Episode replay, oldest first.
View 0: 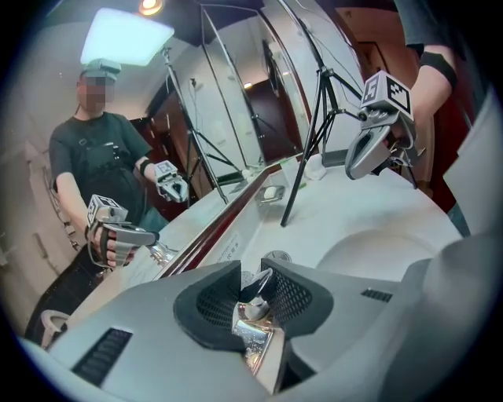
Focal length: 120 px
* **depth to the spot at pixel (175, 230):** 541 mm.
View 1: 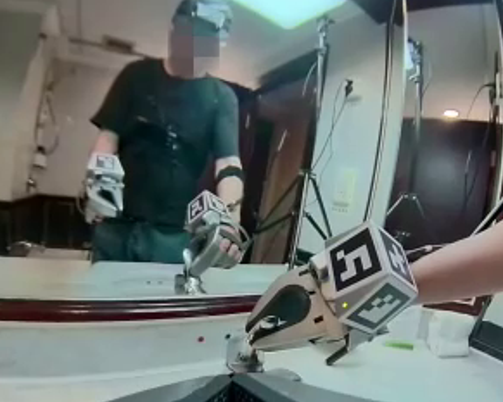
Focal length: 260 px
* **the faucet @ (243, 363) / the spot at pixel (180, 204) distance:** 741 mm.
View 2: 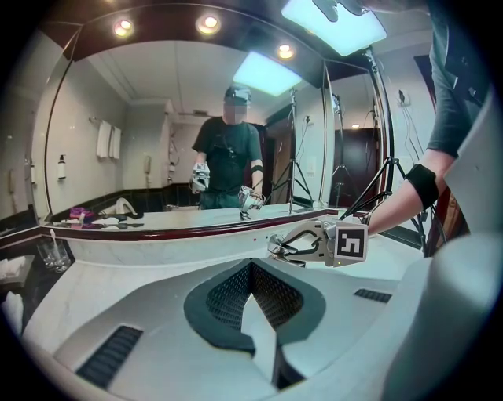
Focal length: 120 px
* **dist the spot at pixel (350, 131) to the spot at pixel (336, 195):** 528 mm.
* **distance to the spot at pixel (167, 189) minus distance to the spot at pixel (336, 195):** 869 mm.
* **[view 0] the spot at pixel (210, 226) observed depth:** 209 mm.
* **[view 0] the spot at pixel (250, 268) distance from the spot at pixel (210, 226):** 132 mm.
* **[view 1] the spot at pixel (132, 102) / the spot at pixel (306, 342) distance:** 905 mm.
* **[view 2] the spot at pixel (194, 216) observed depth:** 790 mm.
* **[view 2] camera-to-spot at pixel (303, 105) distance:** 947 mm.
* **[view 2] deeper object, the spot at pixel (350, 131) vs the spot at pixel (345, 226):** The spot at pixel (350, 131).
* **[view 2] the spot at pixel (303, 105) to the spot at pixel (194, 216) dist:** 1435 mm.
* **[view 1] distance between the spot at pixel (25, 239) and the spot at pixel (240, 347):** 2018 mm.
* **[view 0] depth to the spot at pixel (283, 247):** 270 mm.
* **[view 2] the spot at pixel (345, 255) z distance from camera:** 177 mm.
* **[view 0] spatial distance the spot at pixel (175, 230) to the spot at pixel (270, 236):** 491 mm.
